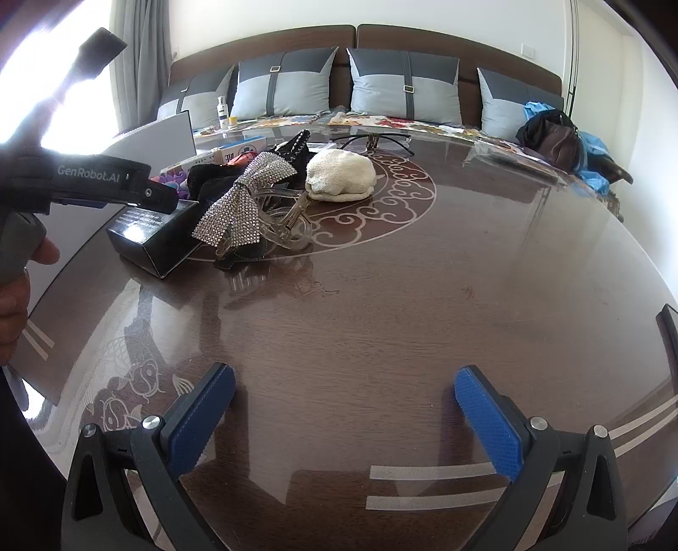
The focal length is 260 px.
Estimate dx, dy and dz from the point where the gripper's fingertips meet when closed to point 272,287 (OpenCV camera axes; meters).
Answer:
(-0.045, -0.038, 0.027)

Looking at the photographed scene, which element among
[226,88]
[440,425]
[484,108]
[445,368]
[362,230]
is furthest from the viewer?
[226,88]

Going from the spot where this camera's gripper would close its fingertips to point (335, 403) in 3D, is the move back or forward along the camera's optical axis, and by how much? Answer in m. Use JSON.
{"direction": "back", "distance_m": 0.022}

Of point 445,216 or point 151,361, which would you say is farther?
point 445,216

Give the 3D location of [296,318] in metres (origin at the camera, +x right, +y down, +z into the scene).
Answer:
(-0.026, 0.015, 0.140)

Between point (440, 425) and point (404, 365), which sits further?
point (404, 365)

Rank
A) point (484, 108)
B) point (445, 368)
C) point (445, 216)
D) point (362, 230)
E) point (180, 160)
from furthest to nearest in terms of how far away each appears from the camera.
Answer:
point (484, 108)
point (180, 160)
point (445, 216)
point (362, 230)
point (445, 368)

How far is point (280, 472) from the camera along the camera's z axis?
8.5cm

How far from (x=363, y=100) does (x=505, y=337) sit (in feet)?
4.233

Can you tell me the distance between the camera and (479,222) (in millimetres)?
217

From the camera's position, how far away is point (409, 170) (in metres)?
0.303

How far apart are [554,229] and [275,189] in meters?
0.297

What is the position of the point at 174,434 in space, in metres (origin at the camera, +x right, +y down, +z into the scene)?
(-0.051, 0.044, 0.058)

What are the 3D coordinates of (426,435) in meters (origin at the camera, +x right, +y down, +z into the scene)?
(0.036, 0.062, 0.096)

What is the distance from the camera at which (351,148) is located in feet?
1.193

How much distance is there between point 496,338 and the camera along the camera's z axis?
12.9cm

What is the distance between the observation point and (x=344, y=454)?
0.091 metres

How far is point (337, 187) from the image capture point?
0.689 feet

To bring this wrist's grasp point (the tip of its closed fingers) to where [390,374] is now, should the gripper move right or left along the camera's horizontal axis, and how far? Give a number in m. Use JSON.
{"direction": "right", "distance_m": 0.021}

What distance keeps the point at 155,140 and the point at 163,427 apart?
0.445m

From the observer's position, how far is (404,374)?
4.60 inches

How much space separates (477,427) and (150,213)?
255 millimetres

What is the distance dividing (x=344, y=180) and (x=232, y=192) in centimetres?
10.1

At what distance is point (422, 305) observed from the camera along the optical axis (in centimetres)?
14.7

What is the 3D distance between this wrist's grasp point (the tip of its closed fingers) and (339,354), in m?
0.007

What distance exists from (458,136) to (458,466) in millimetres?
1125

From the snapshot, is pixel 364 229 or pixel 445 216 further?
pixel 445 216
